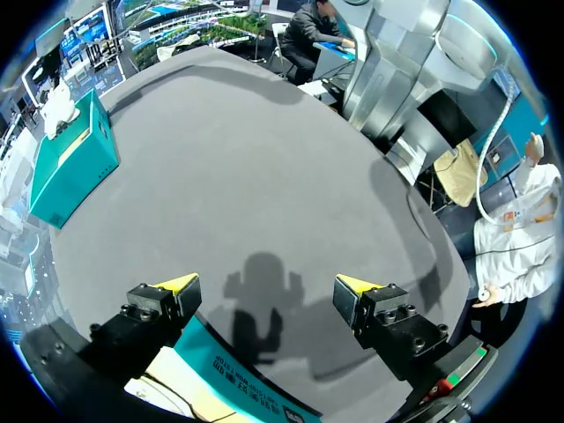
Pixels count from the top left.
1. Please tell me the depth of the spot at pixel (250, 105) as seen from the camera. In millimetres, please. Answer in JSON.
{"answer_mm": 472}
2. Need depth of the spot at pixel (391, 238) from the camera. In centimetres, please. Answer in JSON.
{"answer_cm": 37.3}
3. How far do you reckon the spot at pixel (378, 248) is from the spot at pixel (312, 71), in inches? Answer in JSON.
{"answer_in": 58.4}
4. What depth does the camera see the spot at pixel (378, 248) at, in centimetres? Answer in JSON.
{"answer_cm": 36.1}
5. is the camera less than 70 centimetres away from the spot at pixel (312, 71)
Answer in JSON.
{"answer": false}
